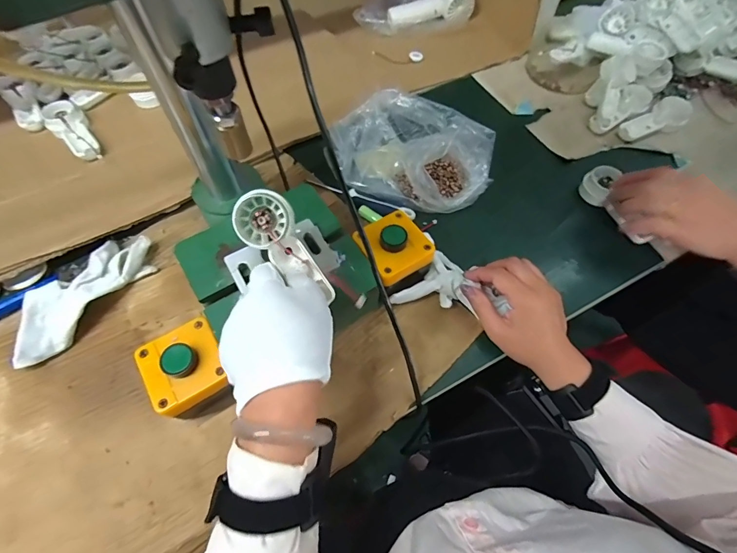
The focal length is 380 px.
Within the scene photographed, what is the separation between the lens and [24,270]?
1.374 feet

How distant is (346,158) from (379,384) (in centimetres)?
29.0

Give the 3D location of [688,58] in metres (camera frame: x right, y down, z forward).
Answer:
(0.499, -0.339, 0.587)

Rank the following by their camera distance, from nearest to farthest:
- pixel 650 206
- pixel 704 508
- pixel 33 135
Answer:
pixel 704 508, pixel 650 206, pixel 33 135

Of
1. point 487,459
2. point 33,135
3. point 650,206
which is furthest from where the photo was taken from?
point 33,135

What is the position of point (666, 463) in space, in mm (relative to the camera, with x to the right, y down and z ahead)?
(262, 164, 331)

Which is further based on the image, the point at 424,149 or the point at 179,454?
the point at 424,149

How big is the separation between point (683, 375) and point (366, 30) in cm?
83.9

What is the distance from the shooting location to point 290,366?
0.259 metres

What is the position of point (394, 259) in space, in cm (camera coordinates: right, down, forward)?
(2.7, -1.7, 39.1)

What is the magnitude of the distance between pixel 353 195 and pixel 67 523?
1.404ft

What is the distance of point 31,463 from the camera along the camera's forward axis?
347 millimetres

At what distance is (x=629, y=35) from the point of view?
1.972 ft

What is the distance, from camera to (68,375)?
0.382 metres

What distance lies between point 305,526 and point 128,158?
0.496 meters

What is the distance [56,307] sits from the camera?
0.384m

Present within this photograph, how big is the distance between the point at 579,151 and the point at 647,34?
0.241m

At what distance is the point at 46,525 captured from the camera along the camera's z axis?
12.79 inches

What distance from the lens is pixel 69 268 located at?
0.444 meters

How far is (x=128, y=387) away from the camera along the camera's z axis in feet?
1.250

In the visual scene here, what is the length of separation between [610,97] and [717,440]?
65.8cm

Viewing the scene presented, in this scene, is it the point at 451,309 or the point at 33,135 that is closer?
the point at 451,309

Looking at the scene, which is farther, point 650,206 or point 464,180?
point 464,180
